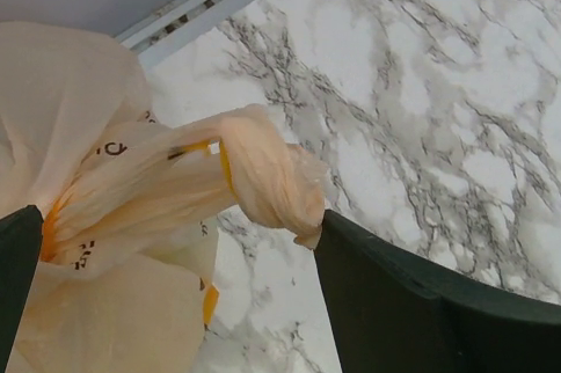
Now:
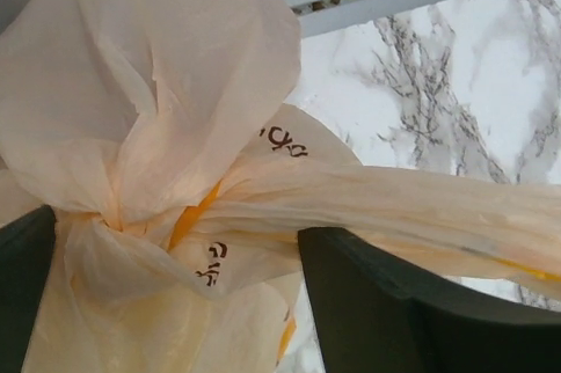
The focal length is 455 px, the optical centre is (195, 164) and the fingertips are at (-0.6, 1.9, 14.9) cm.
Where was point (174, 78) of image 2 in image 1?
[22, 133]
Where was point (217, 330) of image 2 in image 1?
[127, 311]
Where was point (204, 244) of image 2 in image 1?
[76, 247]
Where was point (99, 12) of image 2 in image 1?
out of view
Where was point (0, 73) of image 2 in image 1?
out of view
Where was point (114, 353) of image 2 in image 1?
[44, 354]
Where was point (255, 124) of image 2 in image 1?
[82, 147]
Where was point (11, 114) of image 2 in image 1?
out of view
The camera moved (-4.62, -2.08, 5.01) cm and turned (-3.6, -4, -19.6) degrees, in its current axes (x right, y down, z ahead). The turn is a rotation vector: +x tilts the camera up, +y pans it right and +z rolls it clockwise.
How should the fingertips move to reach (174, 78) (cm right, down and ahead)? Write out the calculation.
Same point in image 1: (22, 133)
Lens distortion: small
Corrected for the turn = (22, 133) rotated by (3.6, 4, 19.6) degrees = (80, 55)
Parallax in x = 80 - 174 = -94 px
Pixels from centre = 80 - 195 = -115 px
Depth = (focal length · move right - pixels from centre · move ahead) / parallax = (455 · (-4.62) - (-115) · 5.01) / (-94) = (-2102.1 - (-576.15)) / (-94) = -1525.95 / (-94) = 16.2 cm
Right of the camera = (x - centre x) · depth / focal length = (174 - 195) · 16.2 / 455 = -0.7 cm
Down from the camera = (y - centre y) · depth / focal length = (78 - 164) · 16.2 / 455 = -3.1 cm
Offset = (right, down, depth) - fingertips = (-0.7, -3.1, 16.2) - (-0.6, 1.9, 14.9) = (-0.1, -5.0, 1.3) cm
Between the fingers? no
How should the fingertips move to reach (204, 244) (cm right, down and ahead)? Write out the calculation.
Same point in image 1: (76, 247)
Lens distortion: small
Corrected for the turn = (76, 247) rotated by (3.6, 4, 19.6) degrees = (94, 179)
Parallax in x = 94 - 204 = -110 px
Pixels from centre = 94 - 195 = -101 px
Depth = (focal length · move right - pixels from centre · move ahead) / parallax = (455 · (-4.62) - (-101) · 5.01) / (-110) = (-2102.1 - (-506.01)) / (-110) = -1596.09 / (-110) = 14.5 cm
Right of the camera = (x - centre x) · depth / focal length = (204 - 195) · 14.5 / 455 = 0.3 cm
Down from the camera = (y - centre y) · depth / focal length = (244 - 164) · 14.5 / 455 = 2.5 cm
Offset = (right, down, depth) - fingertips = (0.3, 2.5, 14.5) - (-0.6, 1.9, 14.9) = (0.9, 0.6, -0.4) cm
Between the fingers? yes
